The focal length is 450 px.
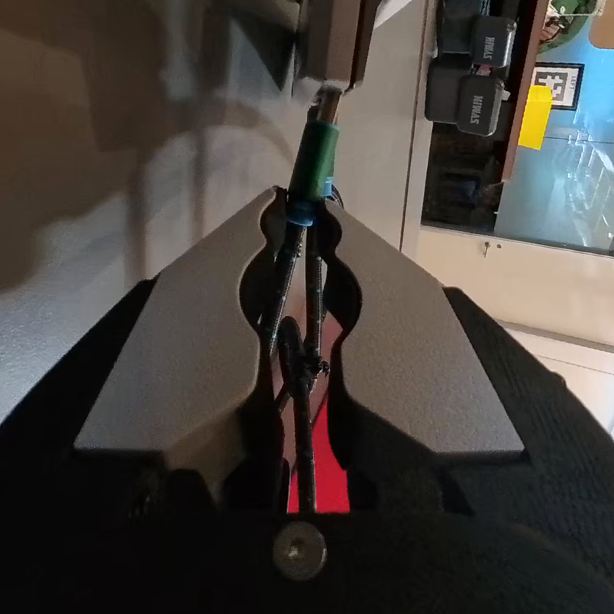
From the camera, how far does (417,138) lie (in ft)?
1.826

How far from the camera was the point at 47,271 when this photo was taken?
0.108m

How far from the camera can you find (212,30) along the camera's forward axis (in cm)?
13.7

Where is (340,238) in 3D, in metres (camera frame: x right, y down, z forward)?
(0.008, -0.018, 0.110)

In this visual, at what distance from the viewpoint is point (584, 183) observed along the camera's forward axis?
360.5 centimetres

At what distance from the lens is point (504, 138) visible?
1.620m

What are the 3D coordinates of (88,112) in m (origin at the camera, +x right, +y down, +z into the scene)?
(-0.054, -0.048, 0.104)

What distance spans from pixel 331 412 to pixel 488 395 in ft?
0.093

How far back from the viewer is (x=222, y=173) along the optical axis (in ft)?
0.542

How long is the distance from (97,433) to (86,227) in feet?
0.212

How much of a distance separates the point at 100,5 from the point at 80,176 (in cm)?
4.1

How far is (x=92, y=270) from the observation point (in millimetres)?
120

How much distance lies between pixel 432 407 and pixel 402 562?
0.081 ft

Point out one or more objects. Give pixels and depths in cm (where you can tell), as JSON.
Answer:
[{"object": "blue band", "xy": [298, 215]}, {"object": "green plug", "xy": [313, 159], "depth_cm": 13.1}, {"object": "dark braided HDMI cable", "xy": [287, 276]}]

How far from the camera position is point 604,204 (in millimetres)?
3649
